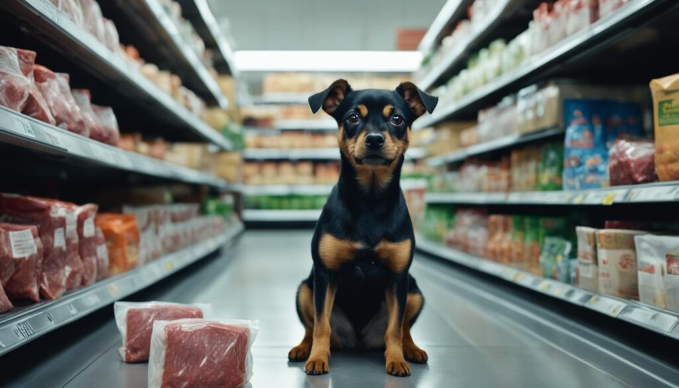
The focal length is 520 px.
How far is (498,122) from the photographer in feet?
12.5

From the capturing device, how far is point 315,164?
1005 cm

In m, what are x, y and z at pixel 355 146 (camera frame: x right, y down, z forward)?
(0.05, -0.16, 1.75)

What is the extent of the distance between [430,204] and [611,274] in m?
3.93

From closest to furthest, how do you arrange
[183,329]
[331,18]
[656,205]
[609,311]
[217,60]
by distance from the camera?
[183,329]
[609,311]
[656,205]
[217,60]
[331,18]

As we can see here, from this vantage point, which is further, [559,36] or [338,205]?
[559,36]

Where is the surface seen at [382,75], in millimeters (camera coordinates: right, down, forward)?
(812, -2253, 9852)

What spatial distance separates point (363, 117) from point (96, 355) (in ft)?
4.29

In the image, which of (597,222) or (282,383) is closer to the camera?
(282,383)

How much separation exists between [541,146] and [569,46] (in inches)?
32.1

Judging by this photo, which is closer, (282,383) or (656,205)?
(282,383)

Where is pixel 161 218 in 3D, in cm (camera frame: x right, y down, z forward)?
(-118, 16, 343)

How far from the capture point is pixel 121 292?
2326mm

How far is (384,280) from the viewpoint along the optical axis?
5.78 feet

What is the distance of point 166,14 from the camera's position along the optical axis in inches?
132

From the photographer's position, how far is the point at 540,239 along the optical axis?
125 inches

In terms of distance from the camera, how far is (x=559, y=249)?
2.81 metres

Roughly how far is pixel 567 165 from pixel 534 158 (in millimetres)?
549

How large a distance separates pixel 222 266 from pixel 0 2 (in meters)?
3.20

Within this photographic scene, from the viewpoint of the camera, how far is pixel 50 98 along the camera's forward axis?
195 cm

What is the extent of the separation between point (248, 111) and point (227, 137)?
309cm

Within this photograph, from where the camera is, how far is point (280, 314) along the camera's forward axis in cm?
270

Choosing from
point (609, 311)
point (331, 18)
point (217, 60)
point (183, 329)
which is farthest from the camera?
point (331, 18)
